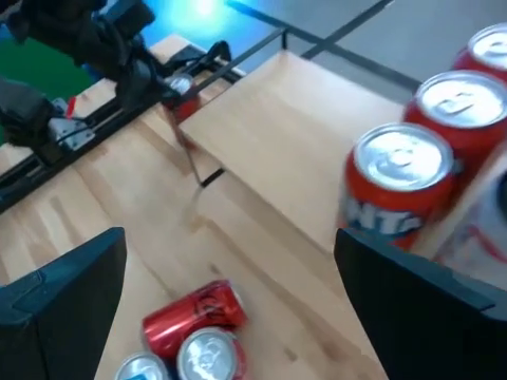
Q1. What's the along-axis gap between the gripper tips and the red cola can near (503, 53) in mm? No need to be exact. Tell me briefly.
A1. 170 millimeters from the fingertips.

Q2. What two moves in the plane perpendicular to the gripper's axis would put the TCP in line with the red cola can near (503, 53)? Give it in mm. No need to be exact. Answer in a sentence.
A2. It's 202 millimeters right and 60 millimeters up.

